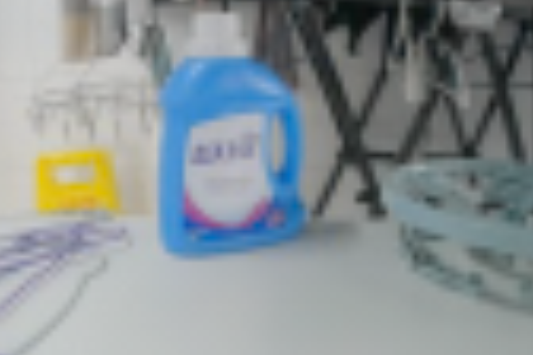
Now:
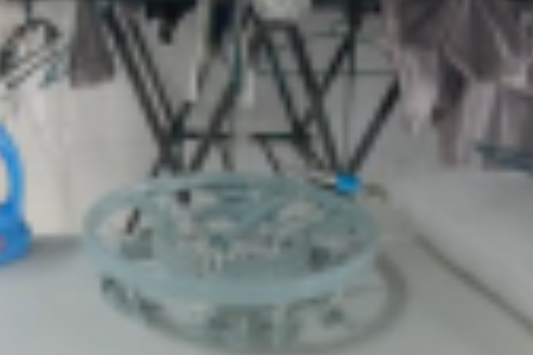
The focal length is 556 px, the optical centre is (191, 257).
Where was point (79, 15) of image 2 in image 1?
[260, 23]
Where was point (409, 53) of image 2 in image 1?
out of view
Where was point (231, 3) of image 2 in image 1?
[429, 8]
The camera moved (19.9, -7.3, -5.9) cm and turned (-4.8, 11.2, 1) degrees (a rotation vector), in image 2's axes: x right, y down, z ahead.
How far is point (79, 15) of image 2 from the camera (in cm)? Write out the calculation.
In image 1: (260, 23)
Lens distortion: too large to triangulate
Depth ≈ 125.4 cm
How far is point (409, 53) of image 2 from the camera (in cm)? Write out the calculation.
In image 1: out of view, so can't triangulate
Depth ≈ 103.9 cm
